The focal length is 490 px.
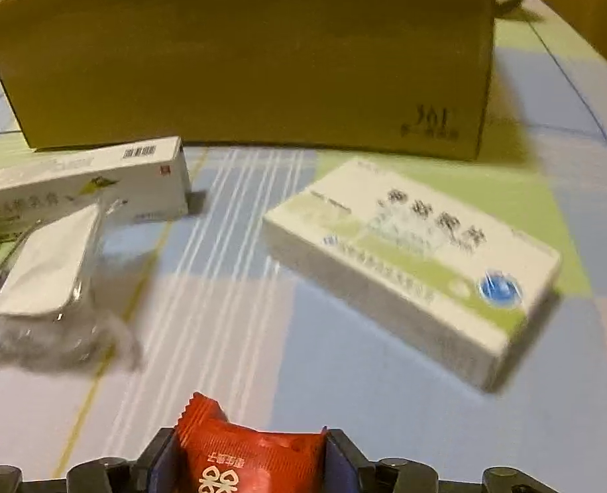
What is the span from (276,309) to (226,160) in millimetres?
127

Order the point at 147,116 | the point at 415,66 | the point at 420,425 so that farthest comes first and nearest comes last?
the point at 147,116
the point at 415,66
the point at 420,425

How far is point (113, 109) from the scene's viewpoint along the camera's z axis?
306 mm

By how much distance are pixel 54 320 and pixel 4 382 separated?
1.91 inches

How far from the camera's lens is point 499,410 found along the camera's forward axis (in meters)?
0.168

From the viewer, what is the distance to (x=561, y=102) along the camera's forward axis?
1.176 ft

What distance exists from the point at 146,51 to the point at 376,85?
13.6 centimetres

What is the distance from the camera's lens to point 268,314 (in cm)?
20.8

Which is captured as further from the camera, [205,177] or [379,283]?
[205,177]

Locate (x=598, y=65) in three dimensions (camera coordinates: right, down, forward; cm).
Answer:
(31.1, -19.9, 42.9)

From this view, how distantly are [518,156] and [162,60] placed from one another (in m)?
0.227

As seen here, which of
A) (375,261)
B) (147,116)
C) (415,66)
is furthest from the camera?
(147,116)

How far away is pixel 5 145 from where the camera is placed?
35.9 cm

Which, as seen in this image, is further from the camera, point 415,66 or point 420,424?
point 415,66

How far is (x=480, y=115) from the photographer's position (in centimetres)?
26.8

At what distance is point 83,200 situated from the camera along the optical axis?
248 millimetres

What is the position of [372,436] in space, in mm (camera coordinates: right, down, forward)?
(25, 65, 163)

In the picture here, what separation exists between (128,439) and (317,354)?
0.080m

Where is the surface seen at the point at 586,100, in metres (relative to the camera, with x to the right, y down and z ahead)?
(0.244, -0.133, 0.365)

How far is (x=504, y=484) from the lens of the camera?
0.258 feet

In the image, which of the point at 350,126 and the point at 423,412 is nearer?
the point at 423,412

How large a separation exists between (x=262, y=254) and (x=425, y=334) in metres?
0.090

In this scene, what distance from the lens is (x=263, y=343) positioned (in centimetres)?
19.6
